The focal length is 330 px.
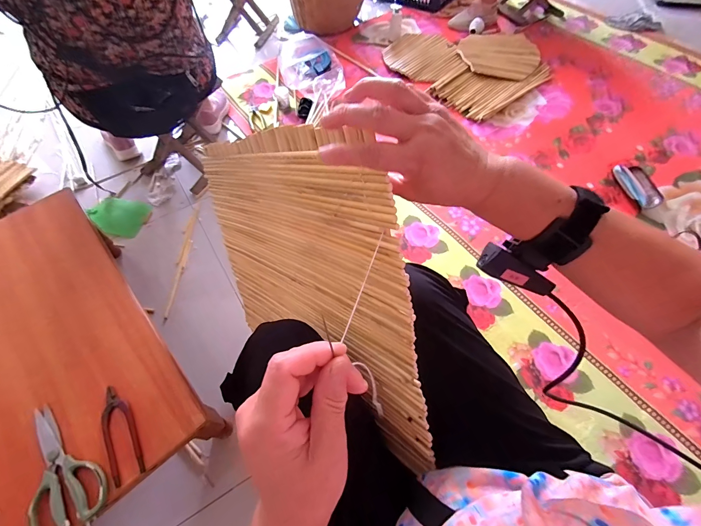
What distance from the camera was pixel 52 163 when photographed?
1.14m

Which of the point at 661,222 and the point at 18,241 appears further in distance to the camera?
the point at 661,222

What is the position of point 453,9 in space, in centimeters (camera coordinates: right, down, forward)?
(47.8, -118.8, 160.5)

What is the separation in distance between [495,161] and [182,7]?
31.52 inches

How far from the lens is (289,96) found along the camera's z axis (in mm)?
1279

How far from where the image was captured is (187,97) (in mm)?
837

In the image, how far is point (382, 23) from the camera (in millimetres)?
1518

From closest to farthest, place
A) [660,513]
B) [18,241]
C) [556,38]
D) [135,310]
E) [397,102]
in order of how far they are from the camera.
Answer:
[397,102]
[660,513]
[135,310]
[18,241]
[556,38]

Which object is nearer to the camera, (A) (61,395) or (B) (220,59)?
(A) (61,395)

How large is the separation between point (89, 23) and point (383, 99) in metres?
0.70

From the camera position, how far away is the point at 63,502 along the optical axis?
457 mm

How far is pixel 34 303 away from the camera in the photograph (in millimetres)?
629

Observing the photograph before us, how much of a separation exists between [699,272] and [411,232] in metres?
0.72

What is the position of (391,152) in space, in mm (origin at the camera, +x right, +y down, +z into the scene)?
(31, -85, 258)

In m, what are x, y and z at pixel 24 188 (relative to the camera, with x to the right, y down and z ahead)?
(-1.099, -0.250, 1.059)

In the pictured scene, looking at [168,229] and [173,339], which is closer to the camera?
[173,339]

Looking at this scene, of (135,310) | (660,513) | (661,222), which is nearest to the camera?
(660,513)

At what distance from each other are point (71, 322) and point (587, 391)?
1110 millimetres

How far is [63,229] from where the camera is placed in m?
0.71

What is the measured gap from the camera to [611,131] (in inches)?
46.53

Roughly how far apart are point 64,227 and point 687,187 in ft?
5.62

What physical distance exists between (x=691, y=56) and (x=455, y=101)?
3.061 feet

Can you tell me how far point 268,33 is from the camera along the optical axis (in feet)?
5.17
